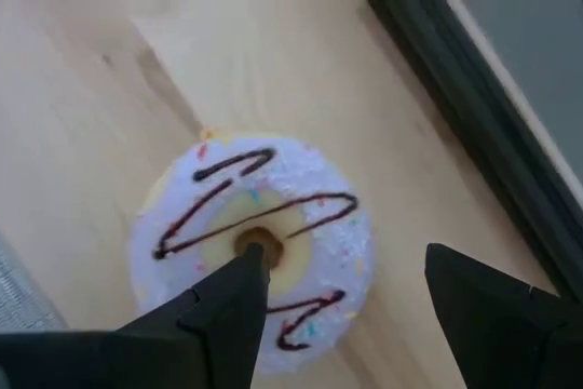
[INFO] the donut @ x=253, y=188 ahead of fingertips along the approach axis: 1.7 centimetres
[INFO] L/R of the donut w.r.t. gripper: Left
